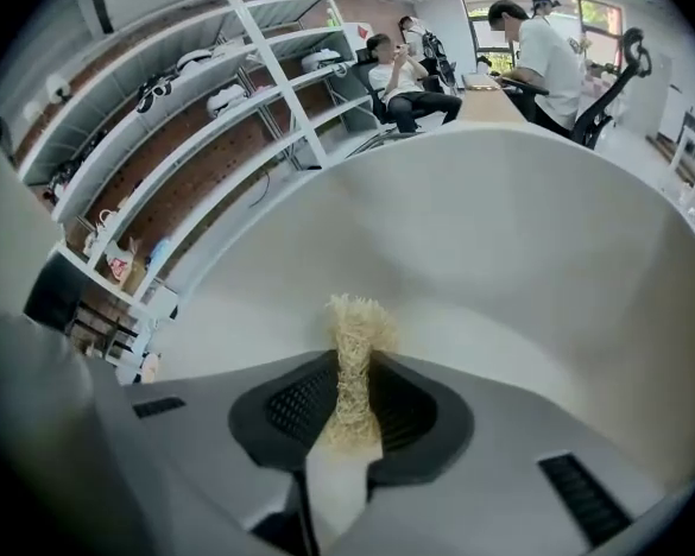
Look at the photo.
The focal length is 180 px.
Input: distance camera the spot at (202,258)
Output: 1.53 m.
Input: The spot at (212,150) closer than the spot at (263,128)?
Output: Yes.
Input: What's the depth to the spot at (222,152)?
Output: 1.38 m.
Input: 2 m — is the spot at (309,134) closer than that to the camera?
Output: Yes.
